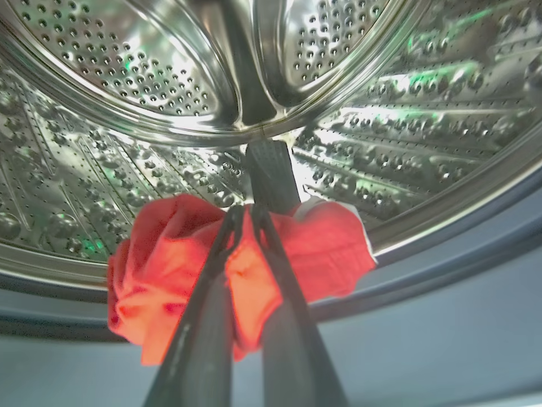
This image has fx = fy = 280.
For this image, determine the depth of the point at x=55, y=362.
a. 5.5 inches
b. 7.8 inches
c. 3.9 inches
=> a
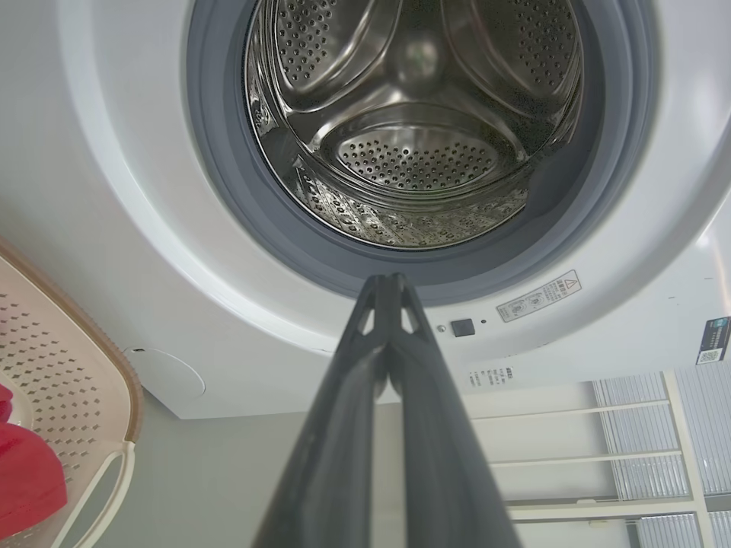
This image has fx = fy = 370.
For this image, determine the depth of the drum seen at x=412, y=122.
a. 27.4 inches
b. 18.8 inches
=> a
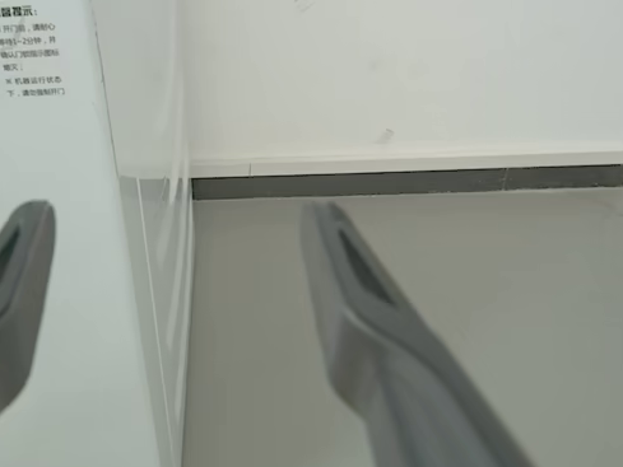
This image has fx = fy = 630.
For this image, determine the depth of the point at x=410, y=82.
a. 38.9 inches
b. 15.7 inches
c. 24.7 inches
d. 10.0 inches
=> a
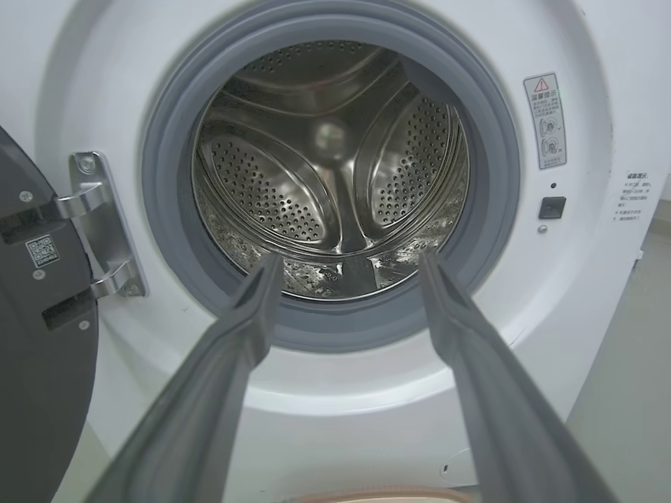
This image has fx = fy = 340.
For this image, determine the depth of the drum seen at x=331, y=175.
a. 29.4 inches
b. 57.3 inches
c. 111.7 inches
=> a
